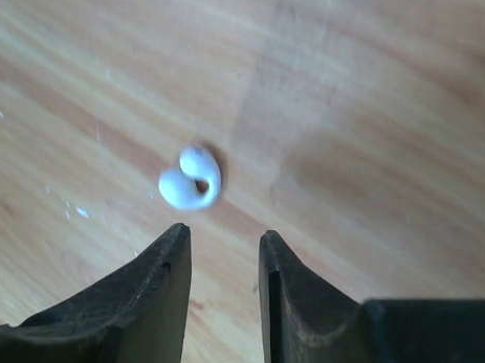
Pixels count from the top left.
Right now, the white earbud located at (198, 165) is 4.0 cm from the gripper tips.
